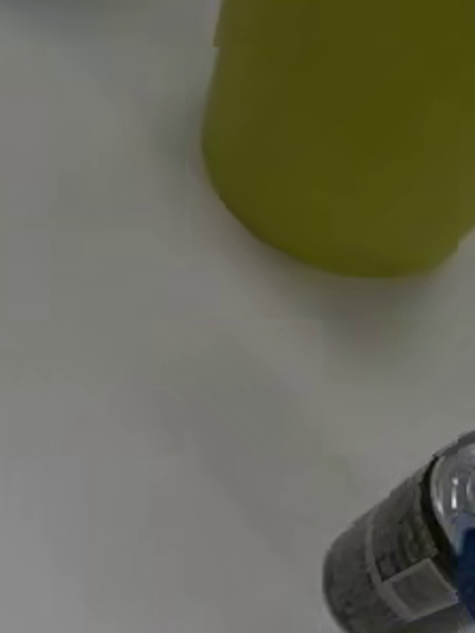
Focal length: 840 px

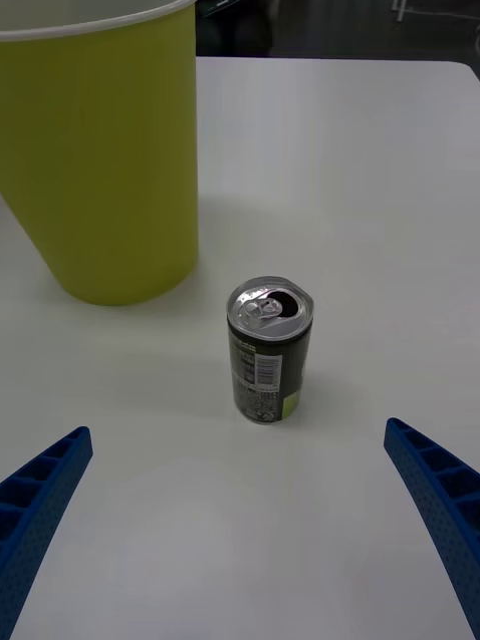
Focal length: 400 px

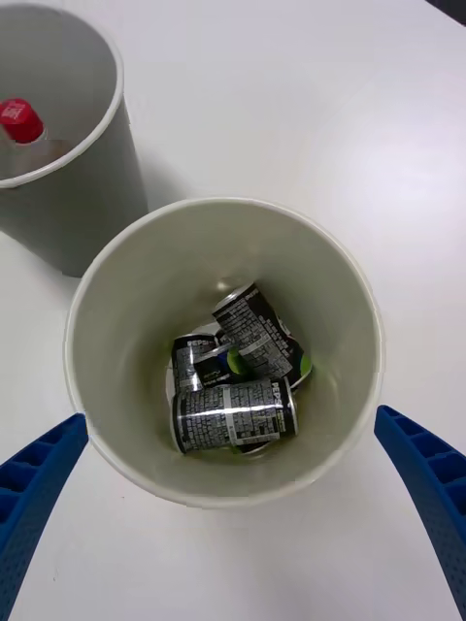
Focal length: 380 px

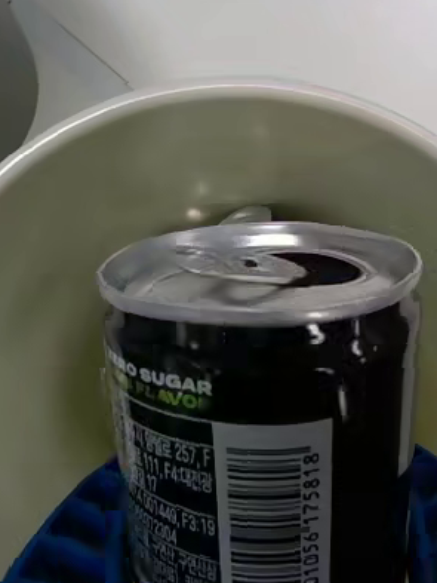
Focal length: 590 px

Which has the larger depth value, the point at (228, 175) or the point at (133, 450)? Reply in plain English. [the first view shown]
the point at (228, 175)

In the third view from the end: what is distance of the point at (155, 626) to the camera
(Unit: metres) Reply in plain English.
The camera is 0.204m from the point at (155, 626).

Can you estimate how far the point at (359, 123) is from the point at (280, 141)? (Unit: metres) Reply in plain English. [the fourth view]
0.034m

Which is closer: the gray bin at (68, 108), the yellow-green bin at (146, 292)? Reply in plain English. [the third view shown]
Going with the yellow-green bin.

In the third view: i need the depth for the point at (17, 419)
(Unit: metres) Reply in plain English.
0.443m.

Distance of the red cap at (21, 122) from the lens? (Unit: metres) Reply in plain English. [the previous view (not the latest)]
Its depth is about 0.334m.

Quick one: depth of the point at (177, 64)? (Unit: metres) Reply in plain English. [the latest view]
The depth is 0.401m.

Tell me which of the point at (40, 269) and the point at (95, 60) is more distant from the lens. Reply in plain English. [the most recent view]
I'd go with the point at (95, 60).

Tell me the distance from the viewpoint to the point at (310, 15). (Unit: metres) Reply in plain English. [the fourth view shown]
About 0.399m from the camera.

